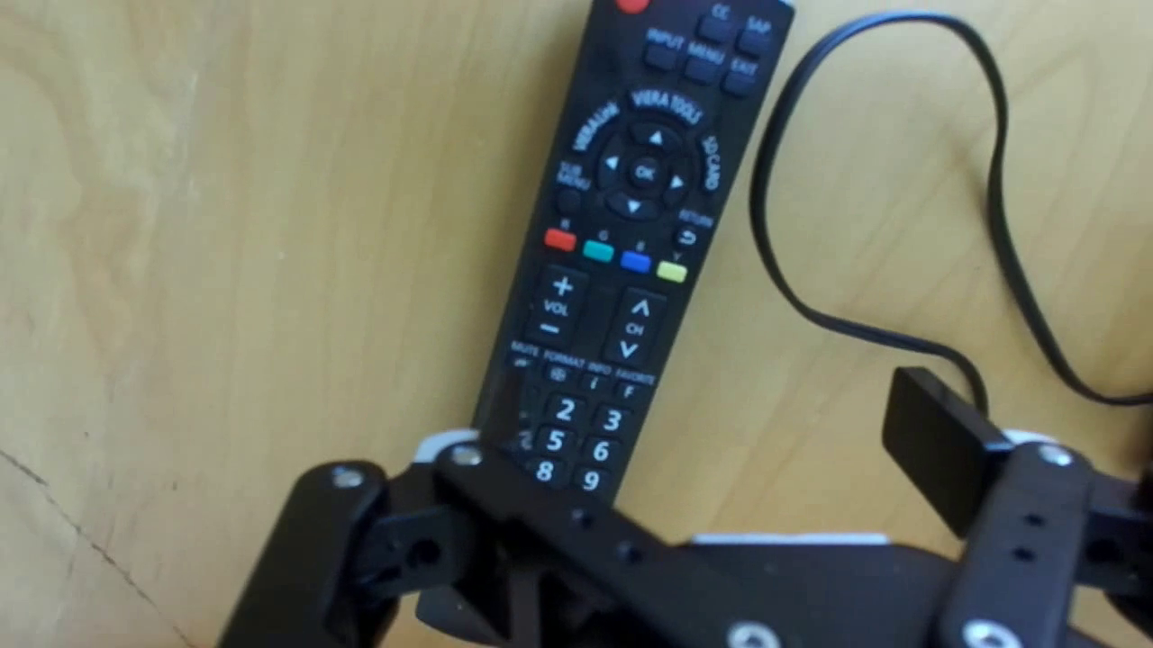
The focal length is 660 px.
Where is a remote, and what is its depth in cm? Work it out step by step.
Location: (621, 226)
Edges: (539, 195), (705, 257)
Size in pixels = √((705 − 539)² + (257 − 195)²) = 177 px
True size ≈ 4.8 cm
Depth = focal length × true size ÷ size in pixels = 660 × 4.8 ÷ 177 = 17.9 cm
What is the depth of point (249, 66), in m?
0.18
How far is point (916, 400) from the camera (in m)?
0.15
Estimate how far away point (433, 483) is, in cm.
11.3
